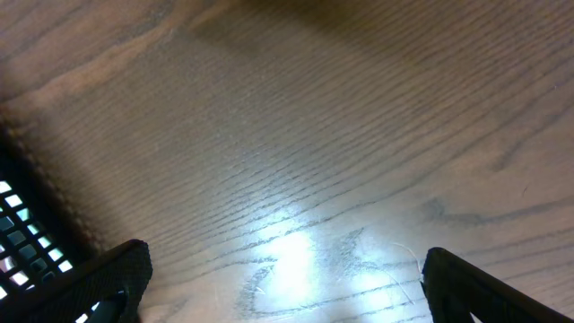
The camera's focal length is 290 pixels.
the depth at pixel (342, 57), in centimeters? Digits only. 19.0
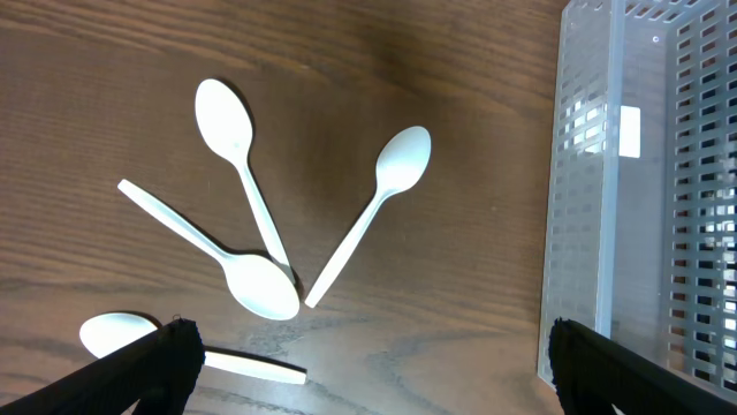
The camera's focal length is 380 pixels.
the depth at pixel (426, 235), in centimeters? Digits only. 30.2
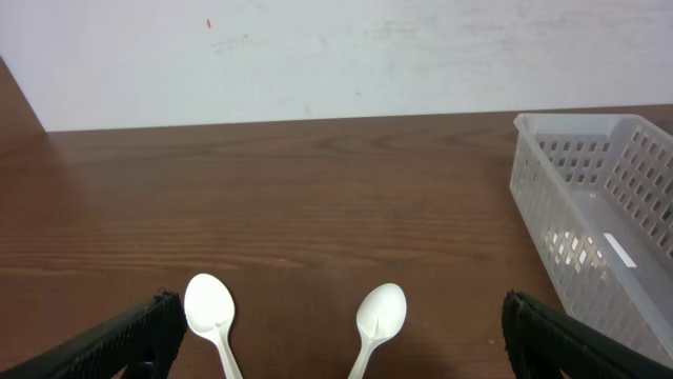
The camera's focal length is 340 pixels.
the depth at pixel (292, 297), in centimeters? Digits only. 29.9
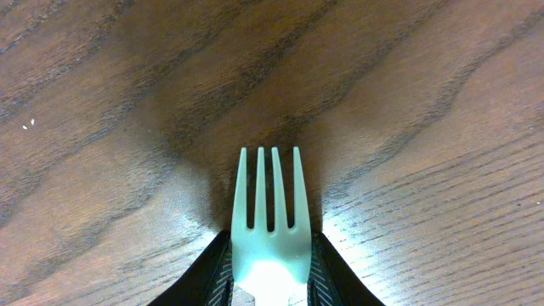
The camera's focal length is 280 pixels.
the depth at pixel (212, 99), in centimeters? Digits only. 7.7
